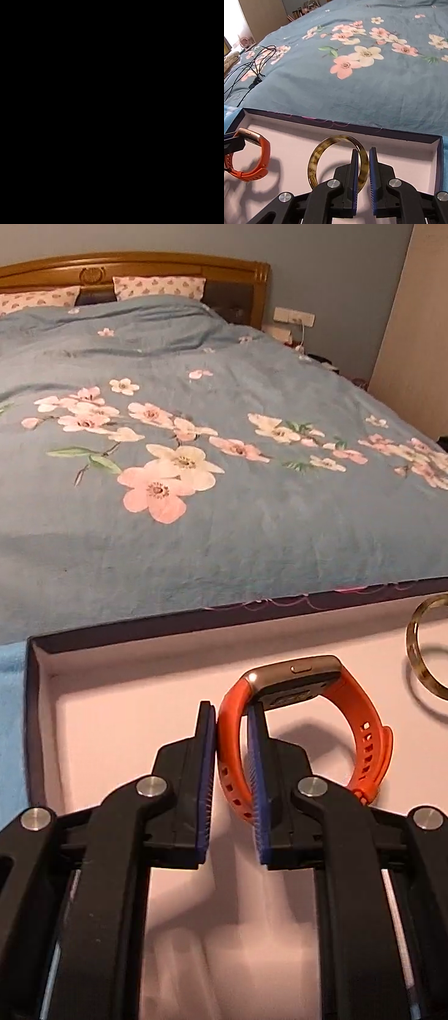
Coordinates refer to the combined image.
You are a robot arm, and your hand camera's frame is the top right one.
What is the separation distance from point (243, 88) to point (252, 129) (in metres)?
0.498

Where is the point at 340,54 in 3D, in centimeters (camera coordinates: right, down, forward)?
(0.8, -16.2, 41.8)

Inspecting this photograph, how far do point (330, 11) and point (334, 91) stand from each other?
1.051 metres

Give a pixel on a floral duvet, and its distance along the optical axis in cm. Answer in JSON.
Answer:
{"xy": [400, 66], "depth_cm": 34.5}

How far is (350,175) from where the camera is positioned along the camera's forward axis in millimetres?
82

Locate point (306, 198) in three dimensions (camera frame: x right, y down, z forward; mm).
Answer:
(-16, 43, 69)

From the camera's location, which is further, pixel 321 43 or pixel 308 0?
pixel 308 0

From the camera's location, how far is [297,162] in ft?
0.579

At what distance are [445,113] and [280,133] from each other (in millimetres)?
291

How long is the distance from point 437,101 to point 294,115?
0.848ft

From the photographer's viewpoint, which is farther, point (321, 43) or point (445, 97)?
point (321, 43)

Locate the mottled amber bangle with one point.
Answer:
[321,155]

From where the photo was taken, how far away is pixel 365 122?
31.3 cm

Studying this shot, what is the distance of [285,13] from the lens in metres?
2.322

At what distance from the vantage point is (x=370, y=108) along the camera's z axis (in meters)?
0.315

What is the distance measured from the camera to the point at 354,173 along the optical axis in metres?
0.084

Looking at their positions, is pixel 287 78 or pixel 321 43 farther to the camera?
pixel 321 43

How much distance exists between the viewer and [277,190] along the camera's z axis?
0.523ft

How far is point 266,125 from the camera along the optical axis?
0.234 metres
